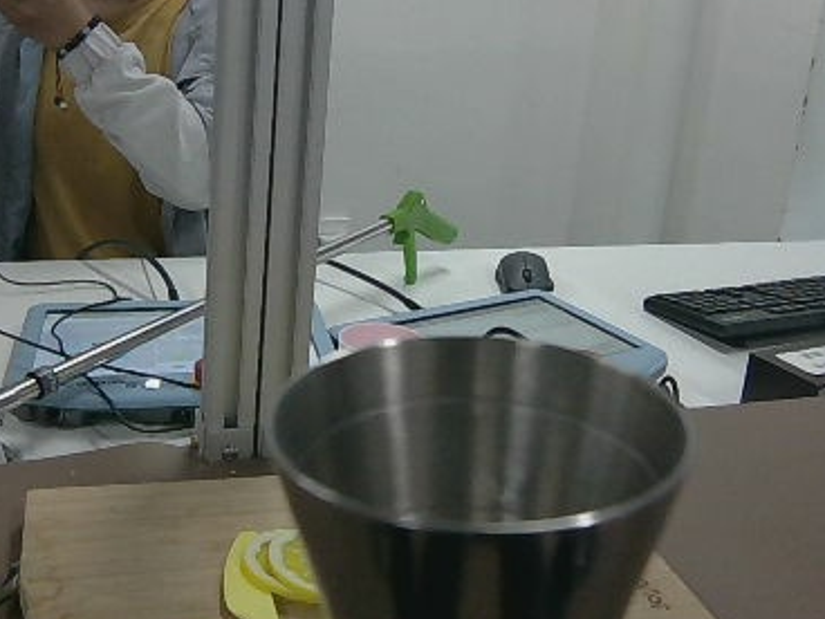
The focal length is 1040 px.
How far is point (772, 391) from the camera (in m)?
0.977
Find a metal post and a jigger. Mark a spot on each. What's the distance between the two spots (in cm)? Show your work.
Metal post: pixel (272, 59), depth ≈ 58.1 cm
Jigger: pixel (480, 541), depth ≈ 12.2 cm
Offset in the image plane ≈ 14.7 cm
Depth offset = 58.1 - 12.2 = 45.9 cm
Distance = √(offset in the image plane² + depth offset²) = √(14.7² + 45.9²) = 48.2 cm
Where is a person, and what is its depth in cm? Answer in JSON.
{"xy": [88, 59], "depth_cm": 116.8}
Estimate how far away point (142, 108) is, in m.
1.193
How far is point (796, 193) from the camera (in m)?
2.347
